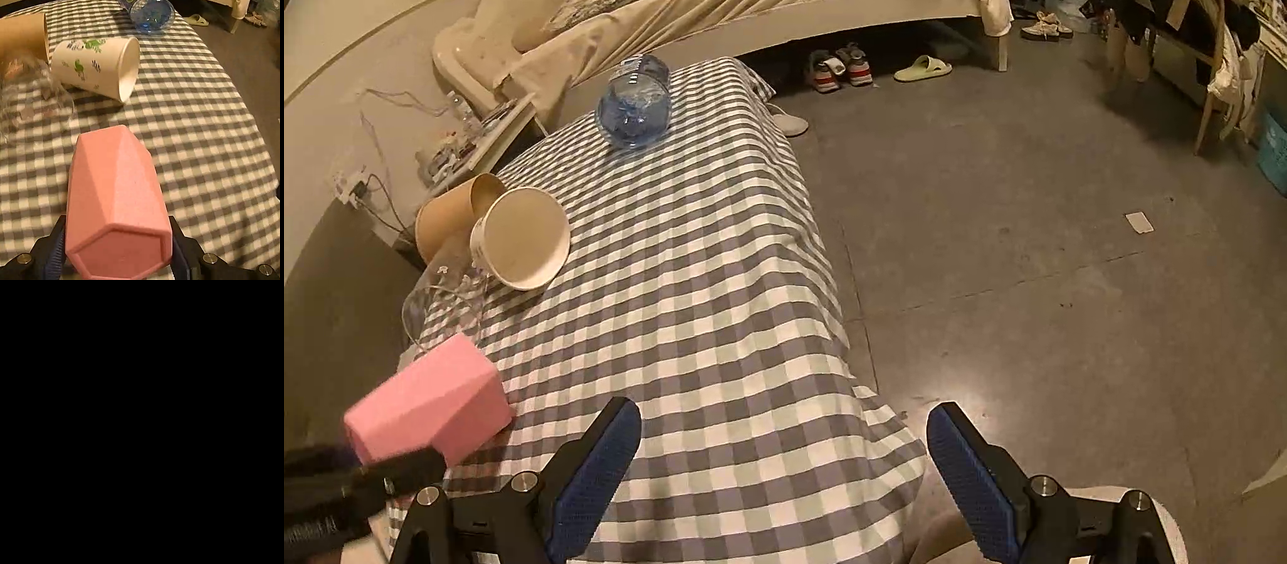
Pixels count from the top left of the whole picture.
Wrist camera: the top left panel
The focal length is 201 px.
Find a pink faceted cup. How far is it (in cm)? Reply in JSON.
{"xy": [115, 204], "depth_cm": 8.9}
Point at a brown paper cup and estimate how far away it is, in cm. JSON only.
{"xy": [10, 44], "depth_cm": 17.0}
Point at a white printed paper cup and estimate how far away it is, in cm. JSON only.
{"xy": [97, 67], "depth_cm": 16.5}
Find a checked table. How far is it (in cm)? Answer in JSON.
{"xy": [205, 129], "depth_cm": 20.7}
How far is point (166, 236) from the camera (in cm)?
8.8
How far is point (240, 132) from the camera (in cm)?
20.9
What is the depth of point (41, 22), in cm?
17.3
